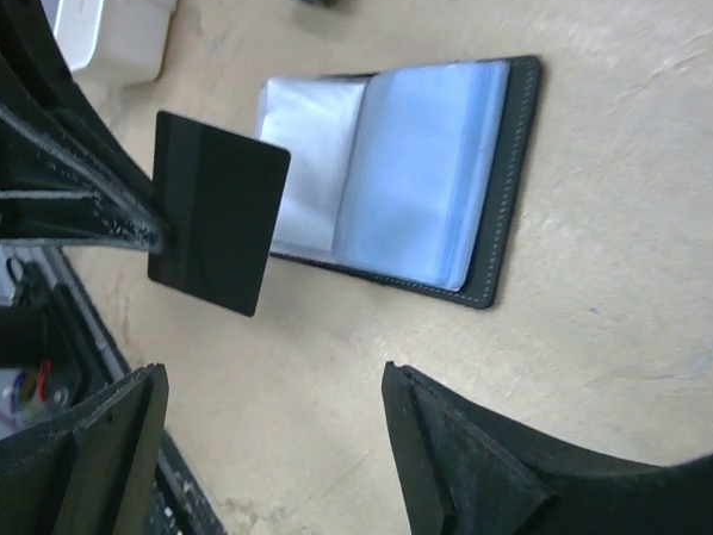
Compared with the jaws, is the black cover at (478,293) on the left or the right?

Right.

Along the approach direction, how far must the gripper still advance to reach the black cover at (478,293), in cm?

Approx. 5.1 cm.

